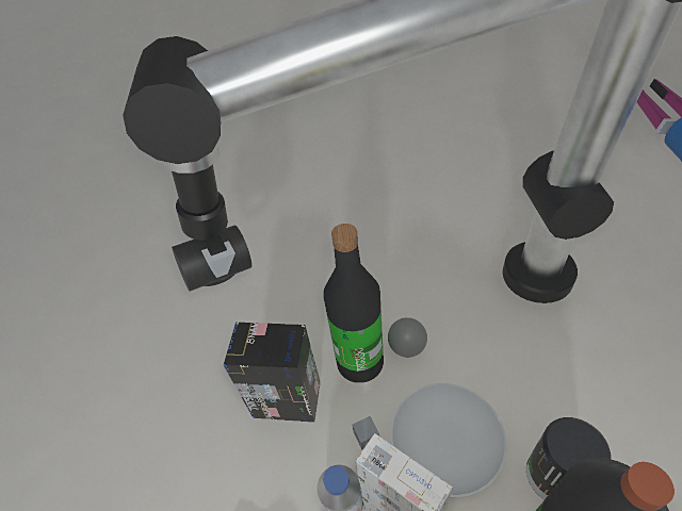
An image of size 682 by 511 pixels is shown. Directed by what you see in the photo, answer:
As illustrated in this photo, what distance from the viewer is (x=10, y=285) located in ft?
3.156

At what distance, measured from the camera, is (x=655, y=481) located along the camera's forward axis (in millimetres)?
351

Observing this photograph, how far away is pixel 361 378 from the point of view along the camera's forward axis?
2.450ft

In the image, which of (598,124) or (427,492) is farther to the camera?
(598,124)

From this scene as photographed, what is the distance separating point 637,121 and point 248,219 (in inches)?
36.19

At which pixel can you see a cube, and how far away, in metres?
(364, 431), 0.678 metres

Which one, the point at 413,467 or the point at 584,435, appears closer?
the point at 413,467

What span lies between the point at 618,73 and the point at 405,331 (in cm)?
43.1

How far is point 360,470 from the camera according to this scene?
505 mm

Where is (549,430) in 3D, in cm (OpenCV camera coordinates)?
(24.8, 20.9, 57.7)

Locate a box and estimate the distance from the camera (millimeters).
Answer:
[274,371], 608 millimeters

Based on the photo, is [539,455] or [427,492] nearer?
[427,492]

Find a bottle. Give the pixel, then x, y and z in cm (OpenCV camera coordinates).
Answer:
[340, 490], at (-0.1, 27.0, 55.8)

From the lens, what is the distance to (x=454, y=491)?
2.050 feet

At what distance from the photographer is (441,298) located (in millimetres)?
849

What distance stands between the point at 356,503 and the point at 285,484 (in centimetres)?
12.7

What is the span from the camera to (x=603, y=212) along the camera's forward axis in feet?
2.232

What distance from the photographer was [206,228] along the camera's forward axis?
0.617 m

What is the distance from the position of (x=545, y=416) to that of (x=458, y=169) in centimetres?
56.4

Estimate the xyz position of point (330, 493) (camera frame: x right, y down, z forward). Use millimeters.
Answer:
(-12, 278, 565)
